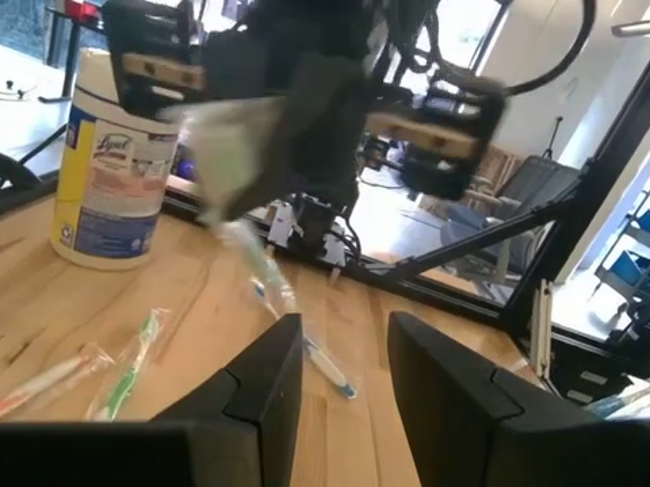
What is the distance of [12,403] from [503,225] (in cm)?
62.7

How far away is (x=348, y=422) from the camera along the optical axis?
0.397 metres

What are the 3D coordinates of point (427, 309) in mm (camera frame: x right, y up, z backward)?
(160, -103, -692)

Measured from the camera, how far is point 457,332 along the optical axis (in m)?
0.660

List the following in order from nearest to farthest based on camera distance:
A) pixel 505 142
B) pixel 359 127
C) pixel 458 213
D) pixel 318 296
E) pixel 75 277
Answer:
pixel 359 127 → pixel 75 277 → pixel 318 296 → pixel 458 213 → pixel 505 142

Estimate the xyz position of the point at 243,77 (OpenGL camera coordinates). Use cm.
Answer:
(-3.3, 6.6, -17.4)

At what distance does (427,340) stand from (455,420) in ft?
0.065

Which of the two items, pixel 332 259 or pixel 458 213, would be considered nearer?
pixel 332 259

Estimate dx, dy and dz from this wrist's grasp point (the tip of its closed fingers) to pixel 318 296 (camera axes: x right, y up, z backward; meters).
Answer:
(-0.015, -0.053, -0.489)

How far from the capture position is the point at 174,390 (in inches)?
13.87

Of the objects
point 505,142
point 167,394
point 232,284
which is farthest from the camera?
point 505,142

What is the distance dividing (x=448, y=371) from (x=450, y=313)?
67.1 centimetres

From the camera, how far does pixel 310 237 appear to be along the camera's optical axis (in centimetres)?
68.6

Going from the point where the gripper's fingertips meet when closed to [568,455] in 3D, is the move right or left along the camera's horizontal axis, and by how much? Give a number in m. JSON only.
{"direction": "right", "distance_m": 0.019}

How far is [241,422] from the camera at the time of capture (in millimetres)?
56

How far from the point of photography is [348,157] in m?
0.188

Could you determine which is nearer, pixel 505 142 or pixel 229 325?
pixel 229 325

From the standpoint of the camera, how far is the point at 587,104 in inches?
161.95

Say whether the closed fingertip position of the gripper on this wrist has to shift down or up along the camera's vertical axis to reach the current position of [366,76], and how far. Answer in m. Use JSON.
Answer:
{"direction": "up", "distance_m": 0.086}

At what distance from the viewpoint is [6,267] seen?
16.11 inches

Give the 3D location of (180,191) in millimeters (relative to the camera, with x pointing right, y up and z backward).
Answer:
(-239, 86, -717)

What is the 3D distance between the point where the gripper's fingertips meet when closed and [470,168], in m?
0.120

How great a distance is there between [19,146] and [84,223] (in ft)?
9.575

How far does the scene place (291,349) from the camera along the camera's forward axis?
0.083 m

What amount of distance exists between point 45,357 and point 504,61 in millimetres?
4680

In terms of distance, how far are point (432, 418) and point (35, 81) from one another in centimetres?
475.1

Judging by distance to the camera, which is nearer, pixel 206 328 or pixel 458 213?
pixel 206 328
